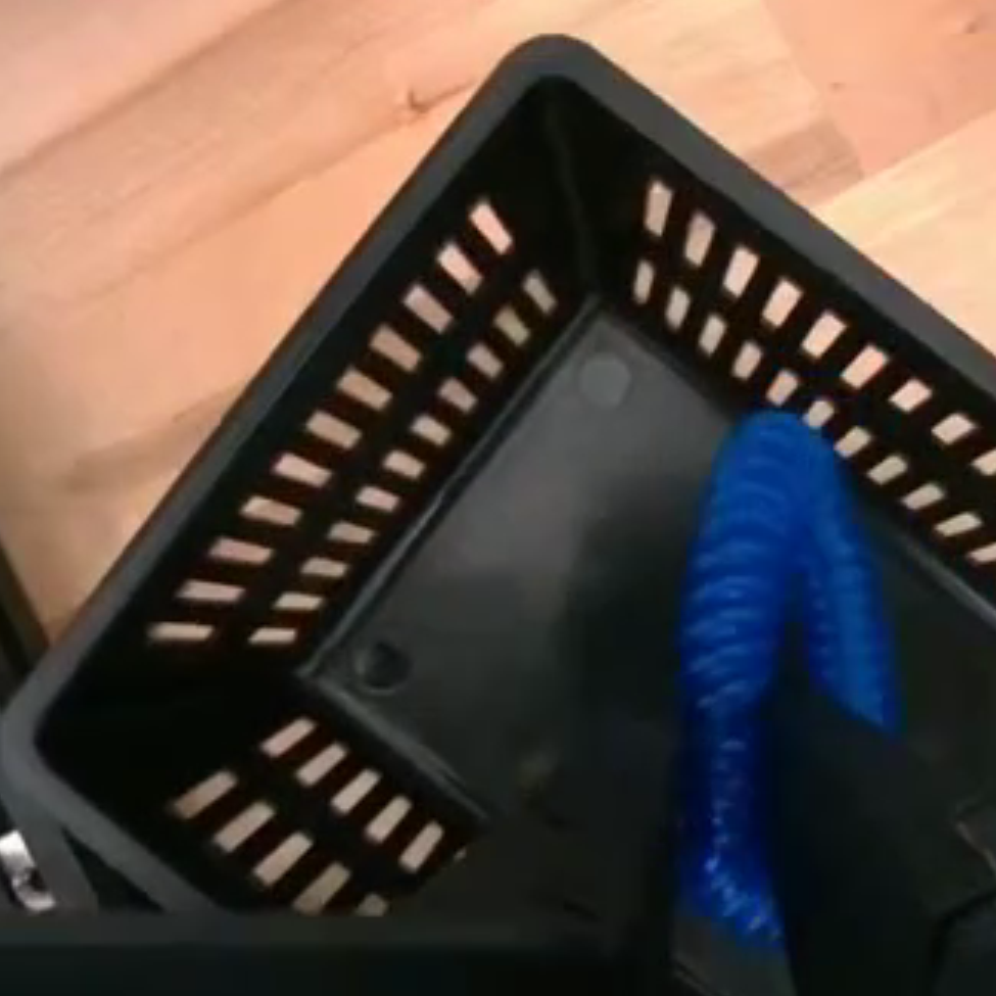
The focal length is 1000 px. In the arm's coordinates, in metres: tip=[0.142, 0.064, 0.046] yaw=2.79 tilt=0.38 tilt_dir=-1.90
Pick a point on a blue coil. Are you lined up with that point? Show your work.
Blue coil: pixel (779, 565)
Where the gripper would land: (685, 669)
Gap right in the image: about 0.009 m
Gap up in the image: about 0.017 m
Image right, in the arm's axes = (cos(yaw), sin(yaw)) = (cos(2.79), sin(2.79)) = (-0.939, 0.344)
Image up, in the arm's axes = (-sin(yaw), cos(yaw)) = (-0.344, -0.939)
Move = gap right * image right + gap up * image up = 0.009 * (-0.939, 0.344) + 0.017 * (-0.344, -0.939) = (-0.014, -0.013) m
Target = tip + move = (0.142, 0.064) + (-0.014, -0.013) = (0.128, 0.051) m
Distance to move = sqrt((-0.014)^2 + (-0.013)^2) = 0.019 m
Lined up (within 0.02 m)? 0.019 < 0.02, so yes
